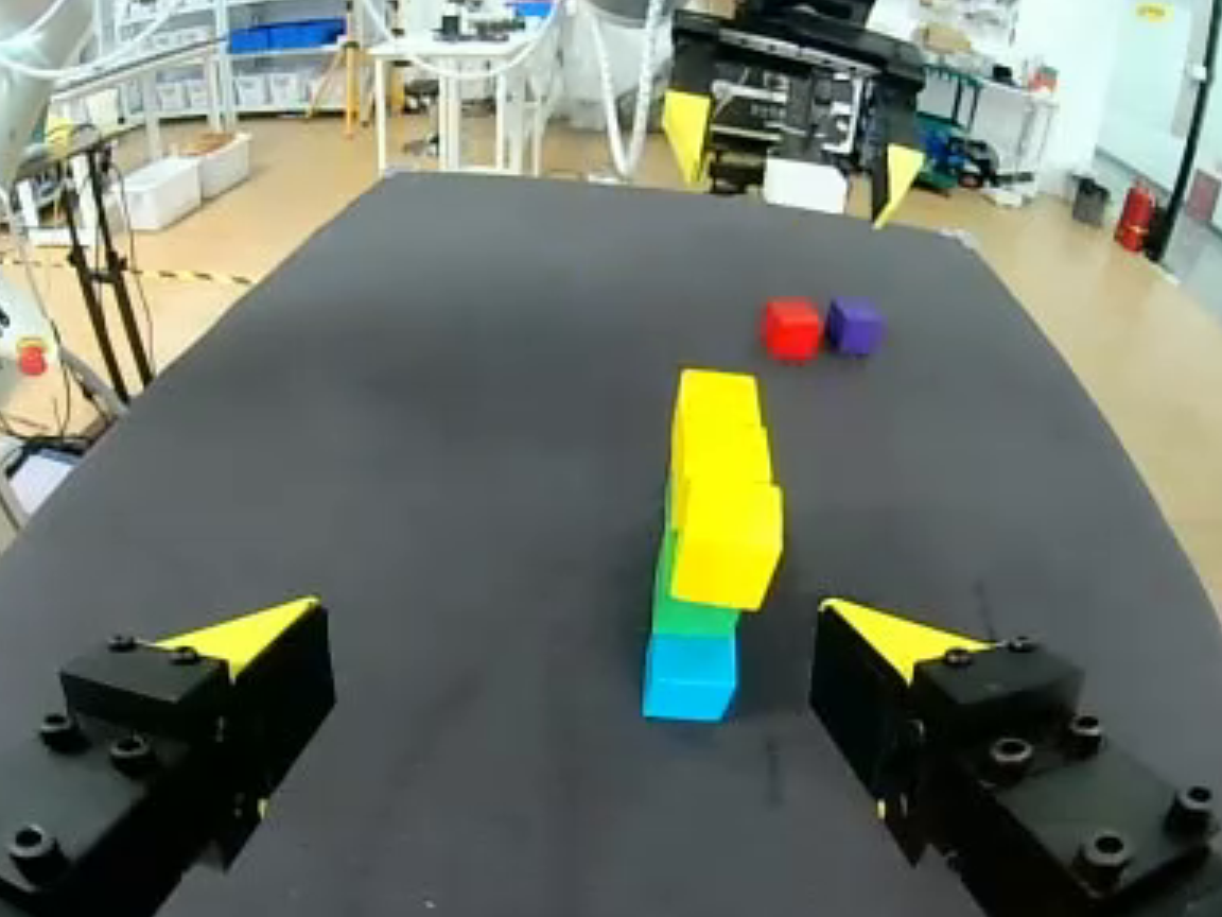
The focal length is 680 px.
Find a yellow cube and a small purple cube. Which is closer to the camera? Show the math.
Yellow cube: pixel (727, 542), depth ≈ 19.4 cm
Small purple cube: pixel (854, 326), depth ≈ 44.9 cm
Depths: 19.4 < 44.9
Closer: yellow cube
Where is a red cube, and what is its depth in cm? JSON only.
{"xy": [790, 332], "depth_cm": 44.0}
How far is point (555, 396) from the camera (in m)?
0.40
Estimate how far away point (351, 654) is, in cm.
24.1
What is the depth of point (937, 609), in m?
0.27
